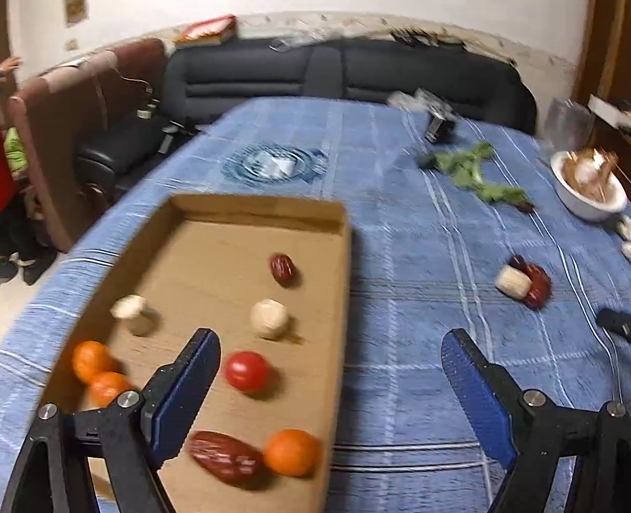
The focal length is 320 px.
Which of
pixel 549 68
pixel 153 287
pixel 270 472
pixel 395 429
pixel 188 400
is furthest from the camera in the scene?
pixel 549 68

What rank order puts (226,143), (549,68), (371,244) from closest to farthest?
(371,244) < (226,143) < (549,68)

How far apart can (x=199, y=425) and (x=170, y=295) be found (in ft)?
0.416

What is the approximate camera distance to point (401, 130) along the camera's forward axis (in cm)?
57.1

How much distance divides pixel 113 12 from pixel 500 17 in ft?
7.647

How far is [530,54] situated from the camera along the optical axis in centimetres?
106.7

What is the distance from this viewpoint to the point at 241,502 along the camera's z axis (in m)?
0.150

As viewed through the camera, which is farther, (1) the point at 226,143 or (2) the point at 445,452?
(1) the point at 226,143

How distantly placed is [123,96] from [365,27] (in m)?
1.267

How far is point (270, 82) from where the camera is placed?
1283mm

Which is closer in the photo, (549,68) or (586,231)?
(586,231)

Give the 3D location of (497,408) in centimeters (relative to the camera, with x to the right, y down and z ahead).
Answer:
(4.7, 4.0, 6.6)

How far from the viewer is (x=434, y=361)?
0.756 feet

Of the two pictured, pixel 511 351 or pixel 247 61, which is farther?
pixel 247 61

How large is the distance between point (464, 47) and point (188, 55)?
1359mm

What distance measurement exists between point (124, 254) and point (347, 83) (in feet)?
4.094

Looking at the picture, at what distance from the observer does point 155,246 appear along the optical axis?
0.311 metres

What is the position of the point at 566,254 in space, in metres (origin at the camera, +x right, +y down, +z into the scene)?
(0.318, 0.001, 0.312)

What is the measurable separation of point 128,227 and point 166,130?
1.209 meters

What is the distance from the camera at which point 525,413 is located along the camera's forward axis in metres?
0.061

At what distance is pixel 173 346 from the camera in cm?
23.2

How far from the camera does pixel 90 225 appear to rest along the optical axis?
53.58 inches

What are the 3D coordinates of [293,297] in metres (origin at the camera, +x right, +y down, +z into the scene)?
(-0.019, 0.036, 0.276)
